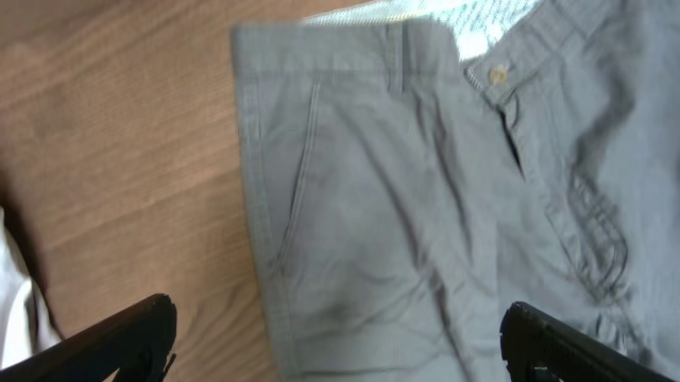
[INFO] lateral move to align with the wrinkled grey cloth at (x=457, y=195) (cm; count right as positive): 9.7
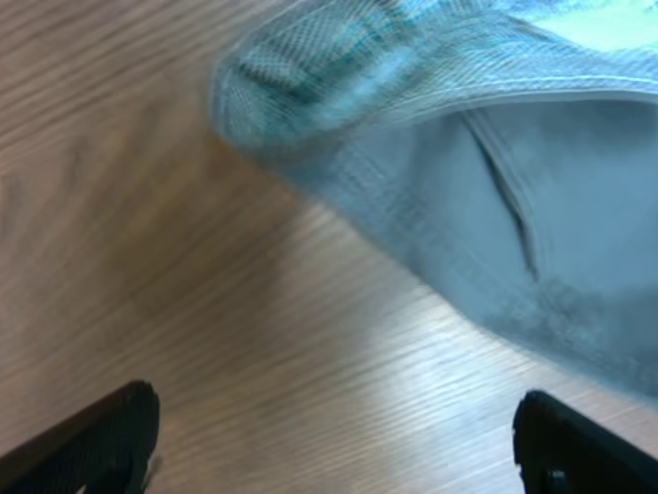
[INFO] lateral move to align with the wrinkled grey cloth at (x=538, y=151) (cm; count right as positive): 8.3
